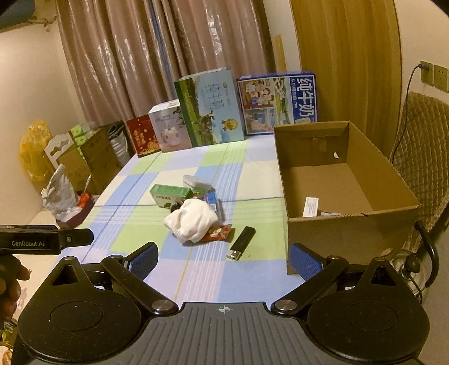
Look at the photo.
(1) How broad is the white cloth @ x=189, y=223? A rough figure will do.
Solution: Looks like 9 centimetres.
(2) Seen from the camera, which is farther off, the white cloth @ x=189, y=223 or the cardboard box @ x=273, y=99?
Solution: Probably the cardboard box.
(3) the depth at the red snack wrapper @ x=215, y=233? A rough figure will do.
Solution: Roughly 41 centimetres.
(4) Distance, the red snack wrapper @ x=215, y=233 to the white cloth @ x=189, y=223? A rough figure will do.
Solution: The distance is about 6 centimetres.
